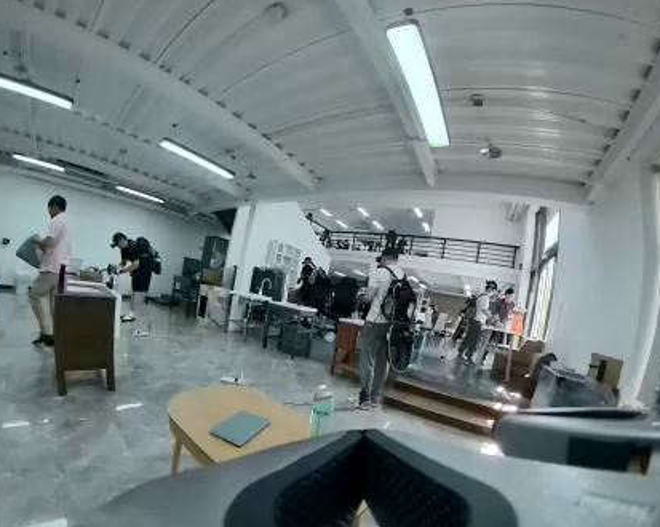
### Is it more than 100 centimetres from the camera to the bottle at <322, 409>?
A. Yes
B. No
B. No

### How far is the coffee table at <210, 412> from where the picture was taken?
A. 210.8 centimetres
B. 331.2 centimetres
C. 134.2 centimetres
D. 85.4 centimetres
D. 85.4 centimetres

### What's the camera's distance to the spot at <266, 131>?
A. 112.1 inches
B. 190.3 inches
A. 112.1 inches

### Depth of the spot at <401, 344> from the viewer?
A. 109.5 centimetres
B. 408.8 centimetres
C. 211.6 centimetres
C. 211.6 centimetres

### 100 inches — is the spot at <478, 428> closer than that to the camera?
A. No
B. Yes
B. Yes

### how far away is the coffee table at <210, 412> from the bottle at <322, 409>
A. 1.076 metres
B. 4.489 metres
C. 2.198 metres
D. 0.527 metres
D. 0.527 metres

